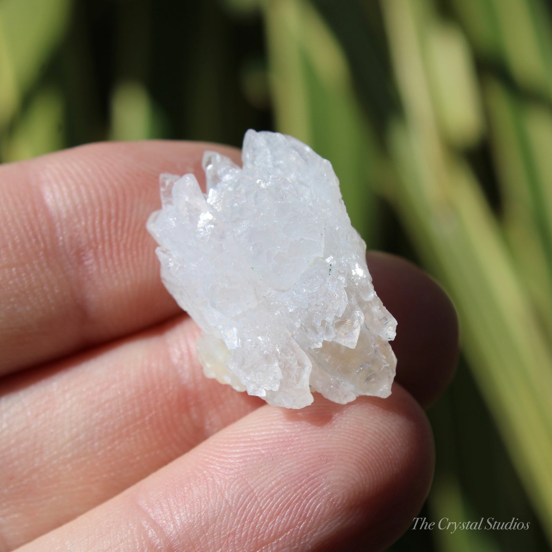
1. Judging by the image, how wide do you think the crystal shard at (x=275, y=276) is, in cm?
Around 1.8 centimeters across.
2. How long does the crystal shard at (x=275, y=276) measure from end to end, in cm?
Around 2.9 centimeters long.
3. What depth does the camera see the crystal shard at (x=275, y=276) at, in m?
The camera is 0.087 meters from the crystal shard at (x=275, y=276).
